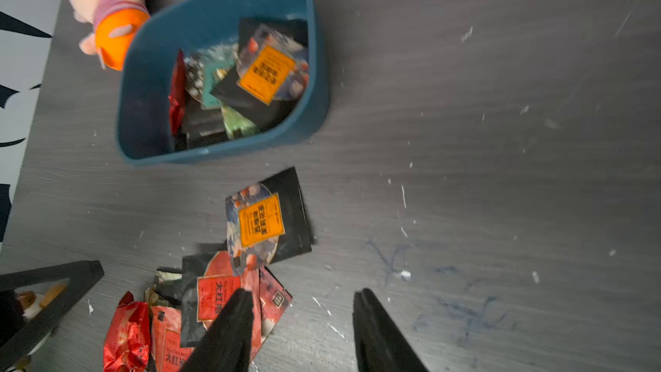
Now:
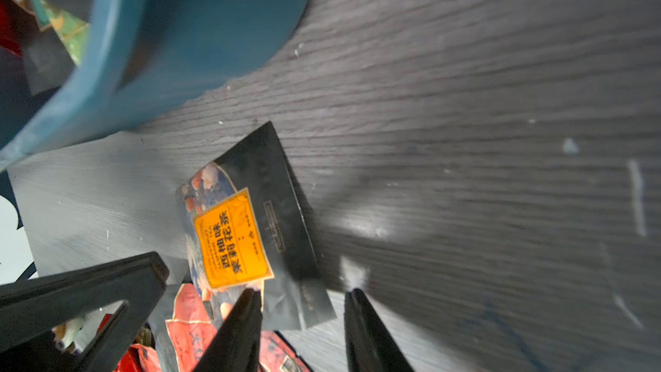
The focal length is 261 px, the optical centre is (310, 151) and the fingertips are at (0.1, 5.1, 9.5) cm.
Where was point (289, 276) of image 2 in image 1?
[295, 231]
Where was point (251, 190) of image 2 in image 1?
[280, 194]
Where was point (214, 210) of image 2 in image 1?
[255, 205]
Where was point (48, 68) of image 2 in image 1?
[198, 124]
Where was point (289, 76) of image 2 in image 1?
[306, 149]
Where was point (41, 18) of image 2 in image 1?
[204, 104]
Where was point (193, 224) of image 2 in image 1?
[237, 213]
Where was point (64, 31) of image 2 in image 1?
[225, 114]
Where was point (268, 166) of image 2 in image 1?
[289, 184]
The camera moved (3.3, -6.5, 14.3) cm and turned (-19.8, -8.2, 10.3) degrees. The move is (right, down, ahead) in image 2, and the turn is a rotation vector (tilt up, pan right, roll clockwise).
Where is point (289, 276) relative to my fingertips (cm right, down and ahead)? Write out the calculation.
Match in image 1: (295, 231)
Lens distortion: small
Without the rotation = (295, 231) rotated by (19.8, 8.2, -10.3) degrees = (338, 137)
Disparity in y = 137 − 276 = -139 px
Pixels from centre = 137 − 151 = -14 px
Depth = (focal length × move down − pixels from centre × move ahead) / disparity = (261 × (-6.5) − (-14) × 14.3) / (-139) = (-1696.5 − (-200.2)) / (-139) = -1496.3 / (-139) = 10.8 cm
Right of the camera ≈ -0.9 cm
Down from the camera ≈ 4.8 cm
From the fingertips = (right, down, depth) − fingertips = (-0.9, 4.8, 10.8) − (0.1, 5.1, 9.5) = (-1.0, -0.3, 1.3) cm
Between the fingers? maybe
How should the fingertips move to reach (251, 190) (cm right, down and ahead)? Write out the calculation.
Match in image 1: (280, 194)
Lens distortion: small
Without the rotation = (280, 194) rotated by (19.8, 8.2, -10.3) degrees = (318, 105)
Disparity in y = 105 − 190 = -85 px
Pixels from centre = 105 − 151 = -46 px
Depth = (focal length × move down − pixels from centre × move ahead) / disparity = (261 × (-6.5) − (-46) × 14.3) / (-85) = (-1696.5 − (-657.8)) / (-85) = -1038.7 / (-85) = 12.2 cm
Right of the camera = (x − centre x) × depth / focal length = (251 − 310) × 12.2 / 261 = -2.8 cm
Down from the camera = (y − centre y) × depth / focal length = (190 − 151) × 12.2 / 261 = 1.8 cm
From the fingertips = (right, down, depth) − fingertips = (-2.8, 1.8, 12.2) − (0.1, 5.1, 9.5) = (-2.9, -3.3, 2.7) cm
Between the fingers? no
